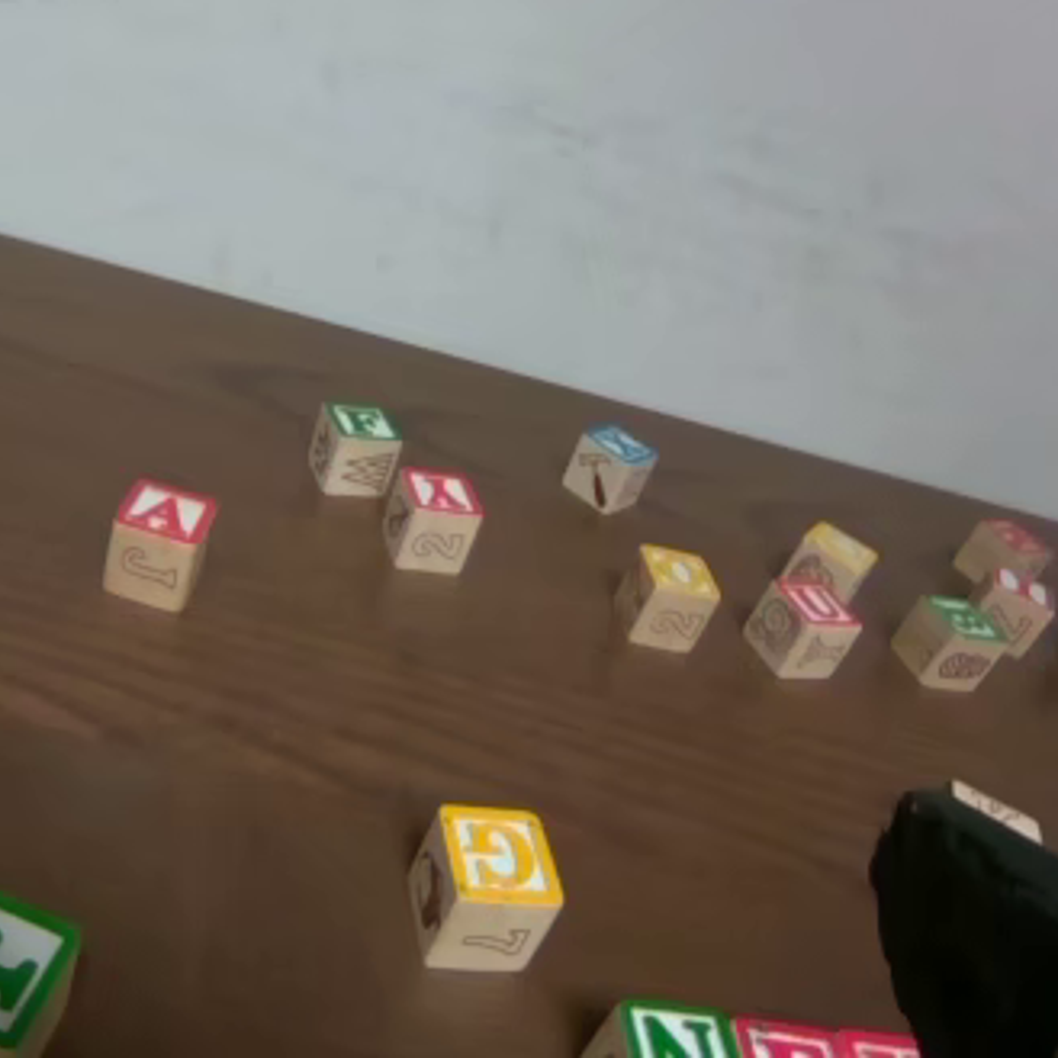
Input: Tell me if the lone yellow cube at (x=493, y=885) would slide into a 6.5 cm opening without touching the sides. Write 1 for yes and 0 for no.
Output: 1
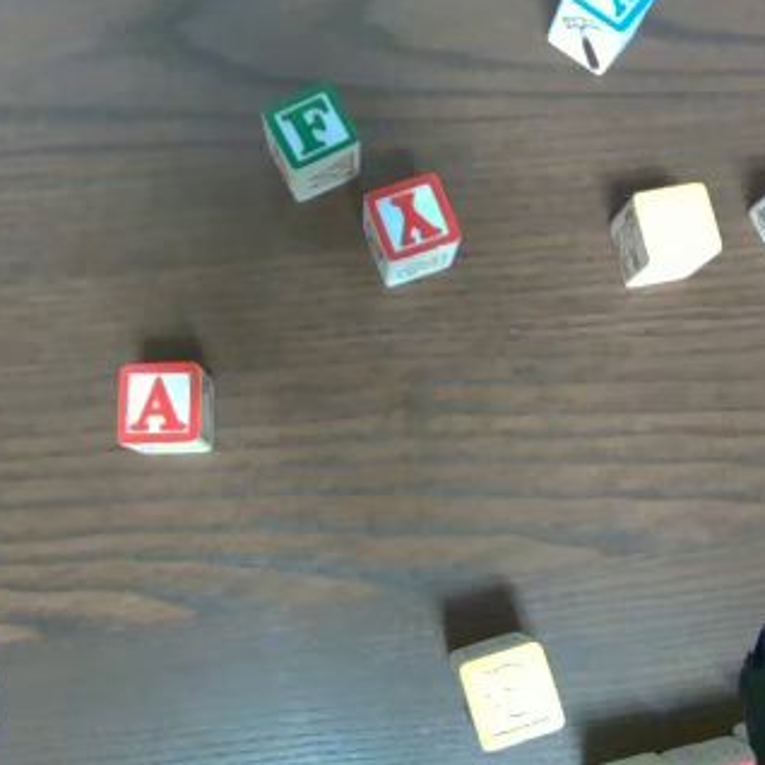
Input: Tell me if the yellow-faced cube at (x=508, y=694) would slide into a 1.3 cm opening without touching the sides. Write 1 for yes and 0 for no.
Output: 0
